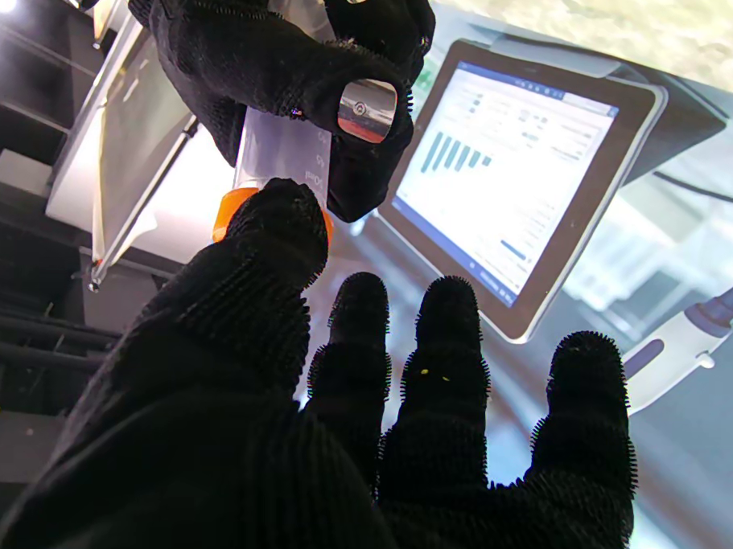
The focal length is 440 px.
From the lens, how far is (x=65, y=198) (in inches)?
118.20

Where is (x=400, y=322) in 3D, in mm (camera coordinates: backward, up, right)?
(-761, -82, 55)

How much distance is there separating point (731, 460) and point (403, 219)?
54.5 centimetres

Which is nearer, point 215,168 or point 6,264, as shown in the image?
point 215,168

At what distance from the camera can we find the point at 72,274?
3207 millimetres

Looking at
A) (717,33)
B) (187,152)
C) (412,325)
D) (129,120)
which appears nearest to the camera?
(717,33)

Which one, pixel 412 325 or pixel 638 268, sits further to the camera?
pixel 412 325

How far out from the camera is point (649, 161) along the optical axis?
606 mm

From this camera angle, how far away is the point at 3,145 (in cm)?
338.0

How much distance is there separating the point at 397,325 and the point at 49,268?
3.44 m

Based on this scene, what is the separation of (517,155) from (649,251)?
24.6cm

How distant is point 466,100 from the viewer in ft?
2.70

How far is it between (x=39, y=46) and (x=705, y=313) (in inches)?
207.65

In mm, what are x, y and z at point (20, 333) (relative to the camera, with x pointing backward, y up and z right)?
(-2648, -393, -2275)

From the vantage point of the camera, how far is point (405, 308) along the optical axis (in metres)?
0.77

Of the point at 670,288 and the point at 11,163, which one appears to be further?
the point at 11,163

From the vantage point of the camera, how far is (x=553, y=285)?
0.63 meters

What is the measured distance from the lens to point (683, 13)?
39.0cm

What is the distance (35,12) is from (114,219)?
4.27 meters

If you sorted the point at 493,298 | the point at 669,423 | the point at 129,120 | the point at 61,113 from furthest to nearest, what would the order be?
the point at 61,113, the point at 129,120, the point at 493,298, the point at 669,423

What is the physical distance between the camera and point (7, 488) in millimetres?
1821

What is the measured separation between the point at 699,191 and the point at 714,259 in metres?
0.09

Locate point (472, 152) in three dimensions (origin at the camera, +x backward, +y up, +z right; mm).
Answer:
(-783, 211, 180)
